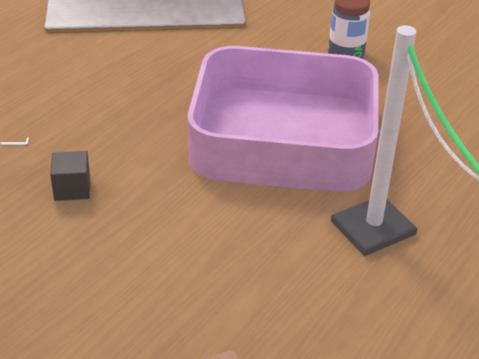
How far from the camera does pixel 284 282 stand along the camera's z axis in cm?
107.8

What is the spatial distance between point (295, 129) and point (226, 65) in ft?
0.498

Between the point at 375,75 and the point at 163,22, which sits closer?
the point at 375,75

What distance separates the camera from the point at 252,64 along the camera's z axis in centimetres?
135.6

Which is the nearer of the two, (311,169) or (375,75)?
(311,169)

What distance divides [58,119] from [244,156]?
0.310m

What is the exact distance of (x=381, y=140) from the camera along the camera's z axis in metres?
1.054

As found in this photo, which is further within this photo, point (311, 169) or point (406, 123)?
point (406, 123)

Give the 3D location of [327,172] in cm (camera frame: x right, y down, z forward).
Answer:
(11.8, -1.0, 118.9)

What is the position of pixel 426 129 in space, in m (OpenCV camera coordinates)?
(0.278, -0.074, 1.322)

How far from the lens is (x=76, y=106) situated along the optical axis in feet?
4.410

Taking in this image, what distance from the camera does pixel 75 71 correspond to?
1417 mm

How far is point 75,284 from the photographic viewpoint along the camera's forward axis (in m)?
1.067

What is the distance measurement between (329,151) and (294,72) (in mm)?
231

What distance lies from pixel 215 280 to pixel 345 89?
43.2 cm

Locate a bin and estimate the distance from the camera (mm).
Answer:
[284, 111], 1342 mm

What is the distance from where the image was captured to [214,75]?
4.447 ft

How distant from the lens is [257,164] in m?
1.194
